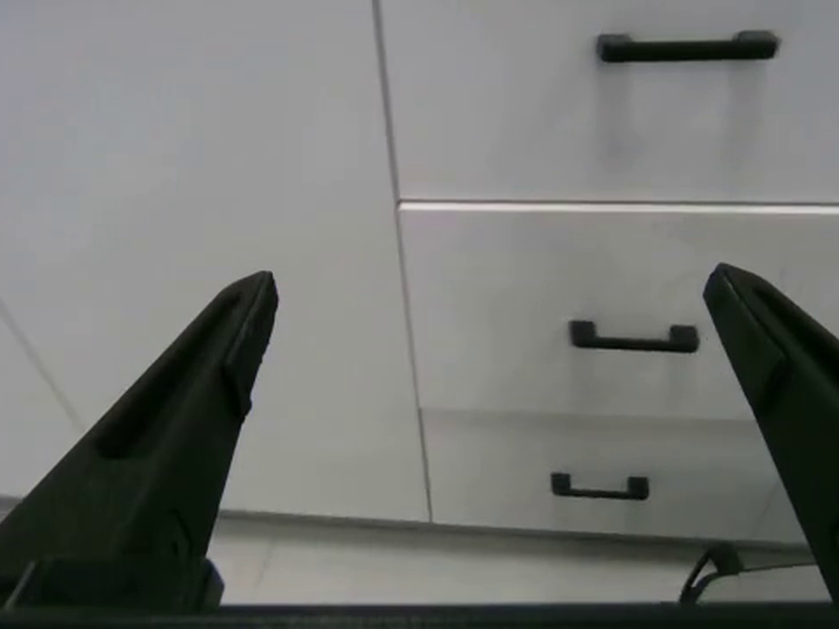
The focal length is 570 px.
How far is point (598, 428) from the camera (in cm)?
55.4
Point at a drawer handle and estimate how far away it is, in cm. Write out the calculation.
Position in the image: (754, 46)
Edges: (596, 48), (778, 44)
Apparent span = sqrt((778 - 596)^2 + (48 - 44)^2) = 182 px
Actual span ≈ 10.5 cm
Depth = focal length * actual span / apparent span = 570 * 10.5 / 182 = 32.9 cm
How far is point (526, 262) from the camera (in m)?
0.442
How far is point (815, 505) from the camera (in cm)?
9.3
